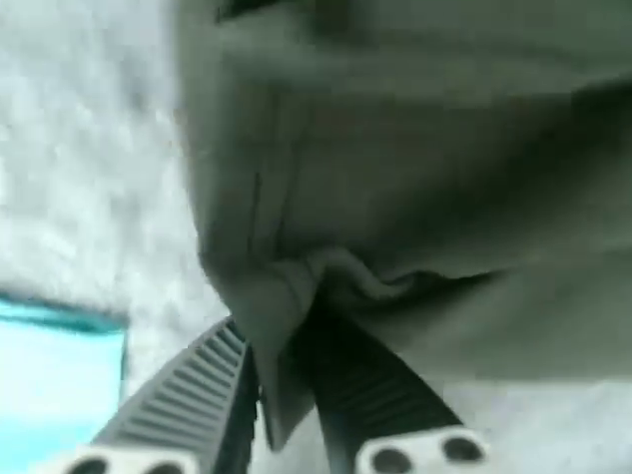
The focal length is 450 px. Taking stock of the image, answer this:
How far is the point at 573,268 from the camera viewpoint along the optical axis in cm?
12.1

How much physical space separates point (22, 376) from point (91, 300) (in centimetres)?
4.8

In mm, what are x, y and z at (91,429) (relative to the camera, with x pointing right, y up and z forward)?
(-80, -69, 161)

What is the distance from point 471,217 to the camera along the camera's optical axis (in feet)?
0.361

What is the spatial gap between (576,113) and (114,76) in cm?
9.7

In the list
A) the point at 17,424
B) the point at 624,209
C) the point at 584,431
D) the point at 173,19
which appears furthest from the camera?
the point at 584,431

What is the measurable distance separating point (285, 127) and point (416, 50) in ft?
0.098

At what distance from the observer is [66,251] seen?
11.7 cm

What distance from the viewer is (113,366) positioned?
14.5cm

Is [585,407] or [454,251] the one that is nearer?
[454,251]

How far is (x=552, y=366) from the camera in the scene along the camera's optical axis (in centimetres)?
14.4

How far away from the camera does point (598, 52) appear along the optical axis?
8.9 cm

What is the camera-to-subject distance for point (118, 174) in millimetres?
103

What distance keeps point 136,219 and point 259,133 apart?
4.0 cm

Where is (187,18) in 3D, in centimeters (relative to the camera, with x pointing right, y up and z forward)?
(-2.3, 3.9, 8.1)

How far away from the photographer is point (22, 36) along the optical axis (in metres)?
0.084

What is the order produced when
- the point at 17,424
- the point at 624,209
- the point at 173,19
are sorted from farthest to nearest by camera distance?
the point at 17,424 → the point at 624,209 → the point at 173,19

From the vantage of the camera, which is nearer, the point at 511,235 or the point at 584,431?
the point at 511,235

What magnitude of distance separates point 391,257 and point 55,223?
8.4 cm

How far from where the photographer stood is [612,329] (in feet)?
0.441

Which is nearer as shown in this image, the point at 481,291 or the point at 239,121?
the point at 239,121

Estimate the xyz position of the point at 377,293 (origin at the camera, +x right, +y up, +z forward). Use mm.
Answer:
(17, -15, 122)

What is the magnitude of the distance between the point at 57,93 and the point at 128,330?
7.4cm
